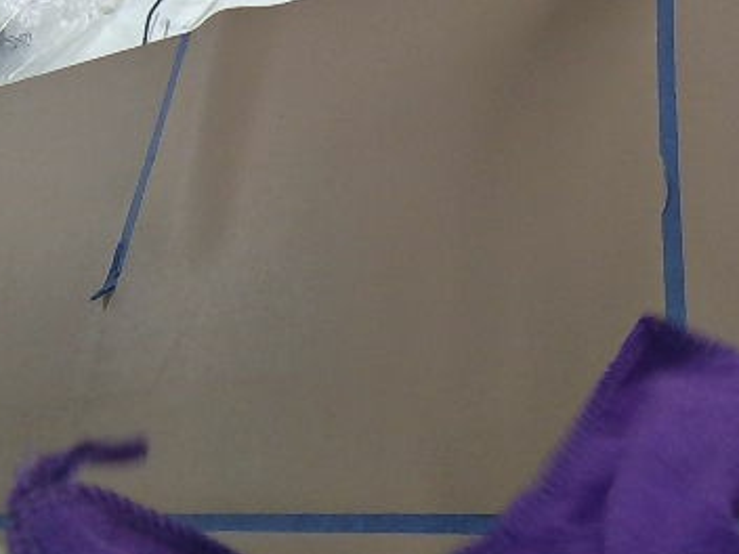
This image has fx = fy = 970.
Check whether the distance from the camera to the spot at pixel (x=282, y=175) exceeds 0.5m. Answer yes or no.
=> Yes.
What's the distance from my viewpoint to the spot at pixel (x=492, y=227), in meters? Just the number.
=> 0.555
Give me the depth of the spot at pixel (x=112, y=341). I need it in meters. Just the number.
=> 0.676
Depth-wise, which is further back, the spot at pixel (x=502, y=311) or the spot at pixel (x=160, y=160)?
=> spot at pixel (x=160, y=160)
I want to know how far the spot at pixel (x=471, y=105) is from the camera. I need it in meters. Just the number.
=> 0.606
